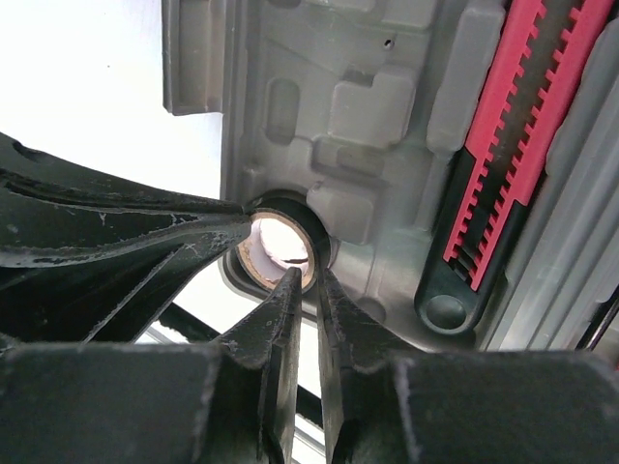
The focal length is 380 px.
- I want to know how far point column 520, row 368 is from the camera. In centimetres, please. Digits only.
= 3.3
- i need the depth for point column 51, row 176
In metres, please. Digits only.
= 0.097
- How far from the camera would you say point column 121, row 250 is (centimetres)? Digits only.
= 10.0
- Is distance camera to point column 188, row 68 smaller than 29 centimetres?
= Yep
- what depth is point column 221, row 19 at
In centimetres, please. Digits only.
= 12.9
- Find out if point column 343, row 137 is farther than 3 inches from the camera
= Yep
